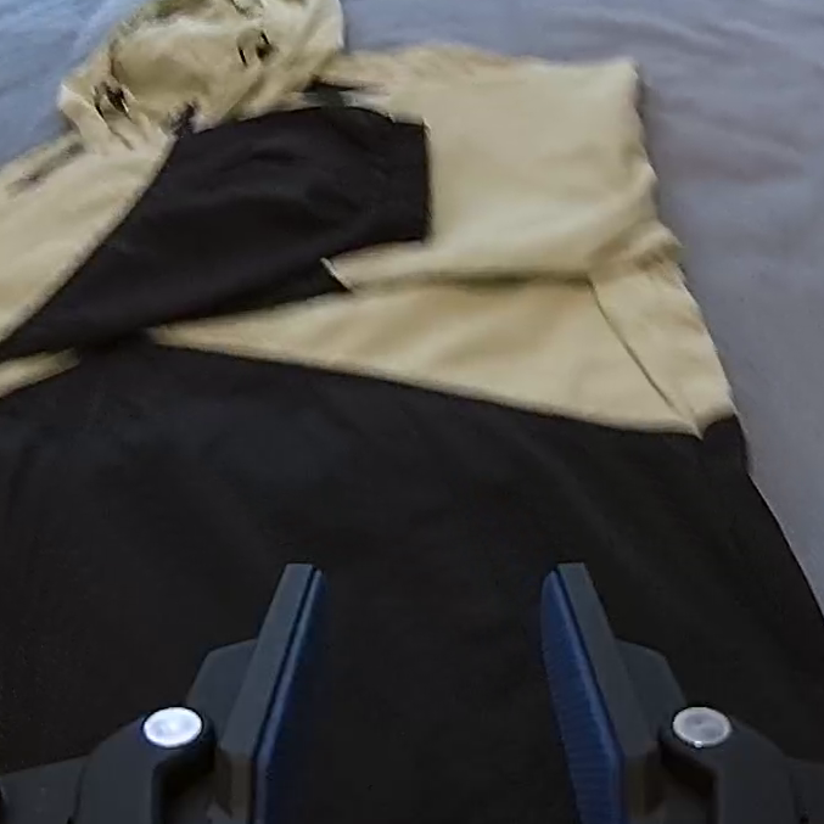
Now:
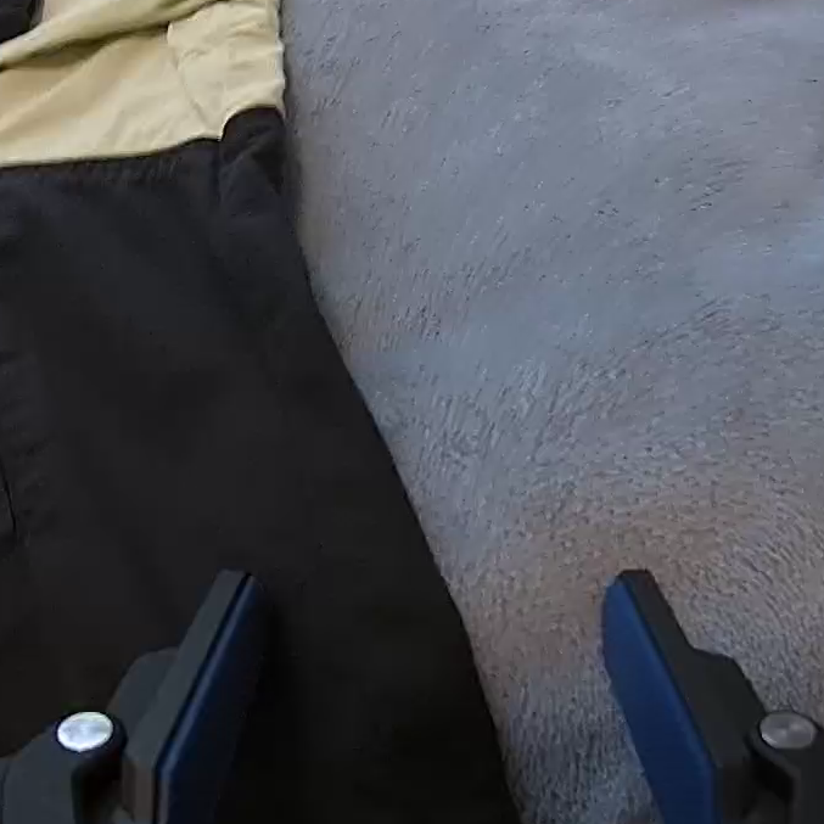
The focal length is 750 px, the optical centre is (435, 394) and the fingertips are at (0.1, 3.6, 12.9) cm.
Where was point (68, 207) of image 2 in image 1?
[557, 461]
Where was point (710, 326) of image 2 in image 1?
out of view
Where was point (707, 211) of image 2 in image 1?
out of view
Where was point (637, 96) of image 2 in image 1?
out of view
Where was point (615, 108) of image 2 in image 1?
out of view
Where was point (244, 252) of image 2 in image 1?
[748, 552]
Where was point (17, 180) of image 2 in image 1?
[489, 416]
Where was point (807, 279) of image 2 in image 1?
out of view
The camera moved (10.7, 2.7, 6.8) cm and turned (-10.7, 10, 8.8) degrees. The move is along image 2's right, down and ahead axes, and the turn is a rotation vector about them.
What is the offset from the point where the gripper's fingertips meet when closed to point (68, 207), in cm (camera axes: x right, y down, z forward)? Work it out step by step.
Match in image 1: (557, 461)
Lens distortion: too large to triangulate
Estimated depth ≈ 19.8 cm
Right of the camera ≈ -10.9 cm
Down from the camera ≈ -5.6 cm
Offset = (right, down, depth) − fingertips = (-10.9, -5.6, 19.8) − (0.1, 3.6, 12.9) = (-11.0, -9.2, 6.9) cm
Would closing now pinch that exact spot? no
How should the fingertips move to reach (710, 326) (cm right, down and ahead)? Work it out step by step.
Match in image 1: out of view, so can't triangulate
Estimated depth ≈ 14.7 cm
Right of the camera ≈ 5.7 cm
Down from the camera ≈ -1.4 cm
Offset = (right, down, depth) − fingertips = (5.7, -1.4, 14.7) − (0.1, 3.6, 12.9) = (5.6, -5.0, 1.8) cm
Would closing now pinch that exact spot? no
